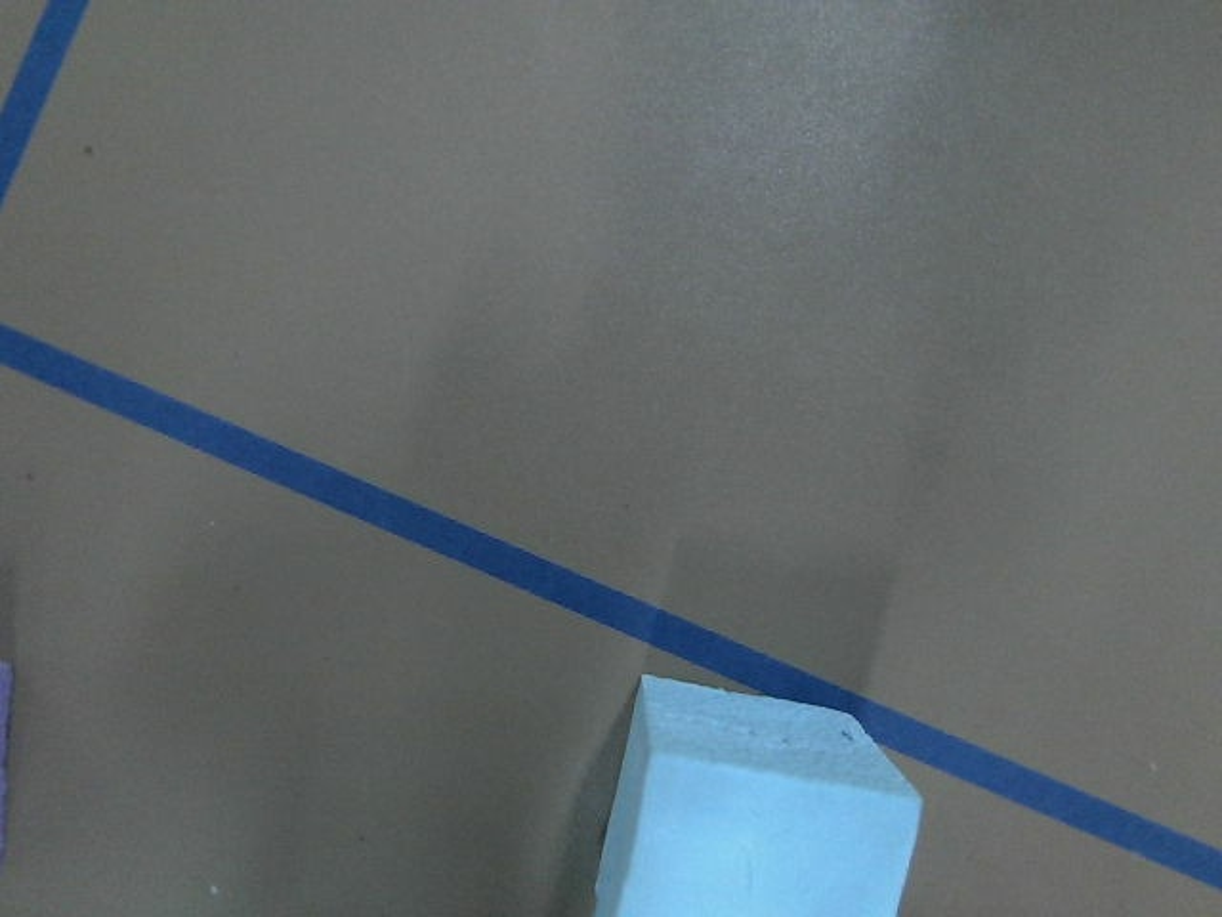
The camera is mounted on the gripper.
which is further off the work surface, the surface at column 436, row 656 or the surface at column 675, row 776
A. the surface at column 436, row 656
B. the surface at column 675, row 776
B. the surface at column 675, row 776
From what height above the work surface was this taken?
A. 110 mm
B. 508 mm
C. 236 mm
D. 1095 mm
C. 236 mm
